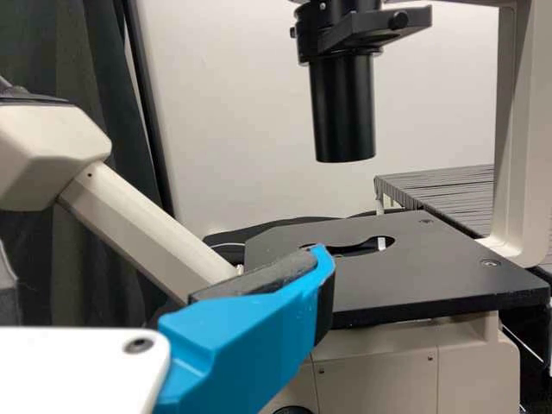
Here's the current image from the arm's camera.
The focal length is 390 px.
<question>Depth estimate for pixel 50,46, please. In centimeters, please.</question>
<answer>91.7 centimeters</answer>
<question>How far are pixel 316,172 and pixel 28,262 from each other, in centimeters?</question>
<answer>76.4 centimeters</answer>
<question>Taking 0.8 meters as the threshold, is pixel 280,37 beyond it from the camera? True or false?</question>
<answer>True</answer>
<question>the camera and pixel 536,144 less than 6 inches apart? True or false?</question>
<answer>False</answer>
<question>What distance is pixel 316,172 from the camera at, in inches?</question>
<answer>45.3 inches</answer>
